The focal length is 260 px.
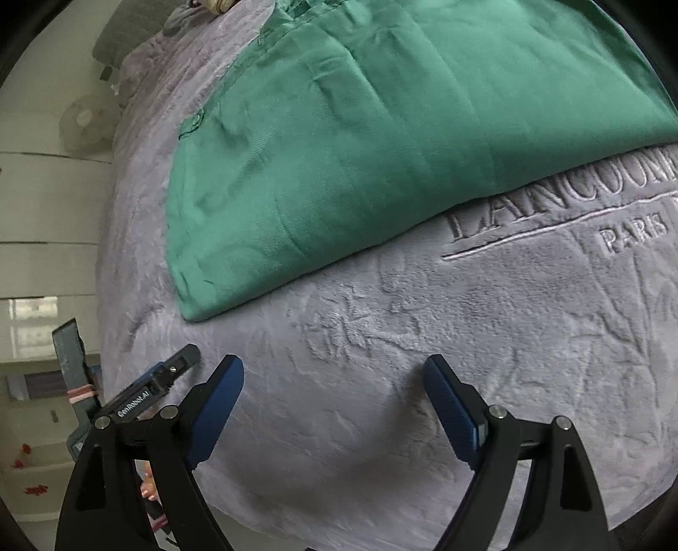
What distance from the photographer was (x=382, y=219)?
0.404 ft

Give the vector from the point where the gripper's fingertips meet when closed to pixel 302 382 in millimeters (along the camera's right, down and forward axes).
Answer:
(-18, 27, 38)

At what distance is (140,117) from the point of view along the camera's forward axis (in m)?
0.518

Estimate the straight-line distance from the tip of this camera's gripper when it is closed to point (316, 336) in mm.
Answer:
34

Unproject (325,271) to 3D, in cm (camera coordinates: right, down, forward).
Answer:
(-0.2, -1.0, 16.3)

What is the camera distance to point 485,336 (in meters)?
0.104

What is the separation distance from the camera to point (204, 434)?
0.232 ft

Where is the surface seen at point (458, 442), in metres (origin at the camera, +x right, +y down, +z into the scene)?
(0.044, 0.052, 0.069)

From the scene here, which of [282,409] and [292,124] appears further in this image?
[282,409]

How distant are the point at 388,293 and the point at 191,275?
196mm

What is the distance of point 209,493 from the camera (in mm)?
211

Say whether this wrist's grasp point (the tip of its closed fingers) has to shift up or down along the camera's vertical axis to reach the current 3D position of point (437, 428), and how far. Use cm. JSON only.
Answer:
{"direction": "down", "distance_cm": 3.5}

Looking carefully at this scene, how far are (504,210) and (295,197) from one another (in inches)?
4.48

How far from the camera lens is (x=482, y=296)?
0.353ft

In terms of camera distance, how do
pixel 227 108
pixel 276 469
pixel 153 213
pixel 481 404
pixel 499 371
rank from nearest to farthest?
pixel 481 404, pixel 499 371, pixel 276 469, pixel 227 108, pixel 153 213

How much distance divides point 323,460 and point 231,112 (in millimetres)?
322

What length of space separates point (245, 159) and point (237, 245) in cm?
7.8

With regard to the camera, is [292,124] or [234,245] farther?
[234,245]

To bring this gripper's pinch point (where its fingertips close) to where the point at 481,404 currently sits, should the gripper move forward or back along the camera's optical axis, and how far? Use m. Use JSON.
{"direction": "back", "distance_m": 0.059}

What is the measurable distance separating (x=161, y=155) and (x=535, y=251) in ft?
1.670

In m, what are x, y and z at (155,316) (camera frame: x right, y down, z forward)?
(-0.230, 0.038, 0.293)

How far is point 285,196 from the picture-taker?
0.147 meters

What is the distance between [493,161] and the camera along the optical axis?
87mm

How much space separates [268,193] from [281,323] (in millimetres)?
89

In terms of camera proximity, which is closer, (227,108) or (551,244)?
(551,244)

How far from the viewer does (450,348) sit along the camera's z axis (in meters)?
0.114

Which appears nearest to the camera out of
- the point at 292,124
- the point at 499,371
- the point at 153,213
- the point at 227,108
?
the point at 499,371
